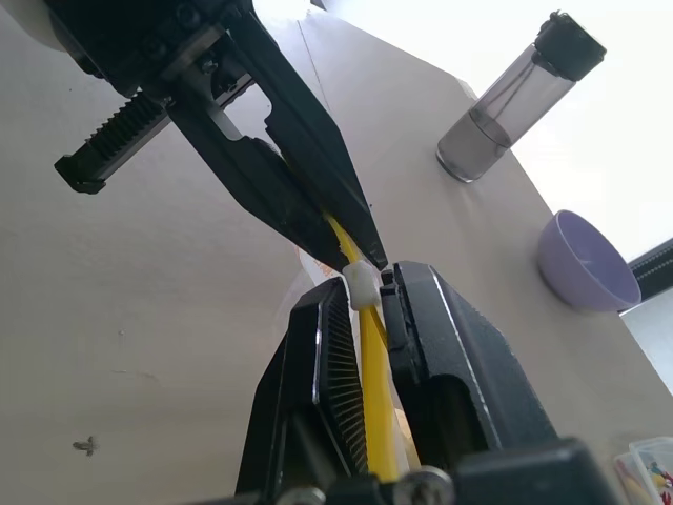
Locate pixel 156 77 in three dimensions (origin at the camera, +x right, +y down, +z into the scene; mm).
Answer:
(-49, -48, 116)

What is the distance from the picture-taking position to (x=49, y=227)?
0.631 ft

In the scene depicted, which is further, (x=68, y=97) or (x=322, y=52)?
(x=322, y=52)

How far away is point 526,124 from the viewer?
0.472m

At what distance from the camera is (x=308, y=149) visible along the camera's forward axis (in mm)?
119

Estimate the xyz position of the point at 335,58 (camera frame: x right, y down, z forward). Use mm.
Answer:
(4, -239, 520)

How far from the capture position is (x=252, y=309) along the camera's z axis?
234 millimetres

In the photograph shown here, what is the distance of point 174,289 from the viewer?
0.699ft

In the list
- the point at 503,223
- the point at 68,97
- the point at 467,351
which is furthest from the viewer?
the point at 503,223

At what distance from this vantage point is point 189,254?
231mm

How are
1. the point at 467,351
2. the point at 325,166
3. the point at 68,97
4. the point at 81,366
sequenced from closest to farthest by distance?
the point at 467,351 < the point at 325,166 < the point at 81,366 < the point at 68,97

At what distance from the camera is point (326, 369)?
0.068 meters

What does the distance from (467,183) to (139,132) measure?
0.451 meters

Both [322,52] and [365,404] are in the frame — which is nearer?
[365,404]

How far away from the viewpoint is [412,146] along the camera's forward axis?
49.7 centimetres

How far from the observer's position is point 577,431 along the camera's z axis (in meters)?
0.341

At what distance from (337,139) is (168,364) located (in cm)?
13.4

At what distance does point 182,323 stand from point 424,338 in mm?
167

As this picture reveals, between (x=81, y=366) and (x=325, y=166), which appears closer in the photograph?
(x=325, y=166)

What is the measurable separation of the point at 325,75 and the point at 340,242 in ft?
1.330

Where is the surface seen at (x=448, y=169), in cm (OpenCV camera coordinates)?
(14.0, -9.7, 50.6)

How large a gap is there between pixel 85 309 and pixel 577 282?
16.92 inches

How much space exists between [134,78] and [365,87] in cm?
44.0
